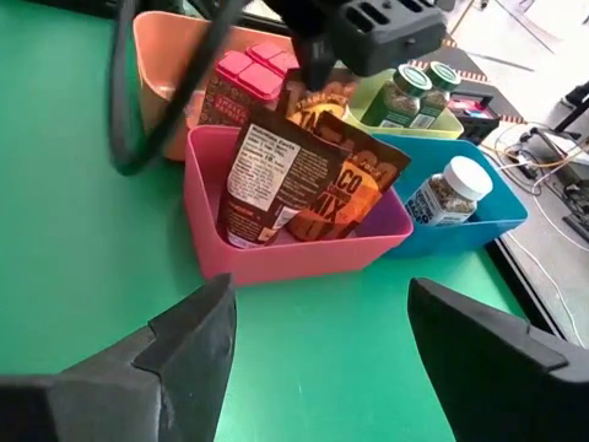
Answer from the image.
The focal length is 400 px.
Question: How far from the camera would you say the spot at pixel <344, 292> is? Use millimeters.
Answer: It's about 367 millimeters away.

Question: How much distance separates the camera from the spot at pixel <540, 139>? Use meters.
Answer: It's about 2.996 meters away.

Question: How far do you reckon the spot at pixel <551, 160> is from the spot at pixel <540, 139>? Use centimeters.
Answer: Estimated: 22.4 centimeters.

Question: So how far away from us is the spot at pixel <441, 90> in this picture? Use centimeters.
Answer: 50.4 centimeters from the camera.

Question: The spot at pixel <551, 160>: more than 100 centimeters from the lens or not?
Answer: Yes.

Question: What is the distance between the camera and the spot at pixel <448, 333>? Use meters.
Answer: That's 0.084 meters.

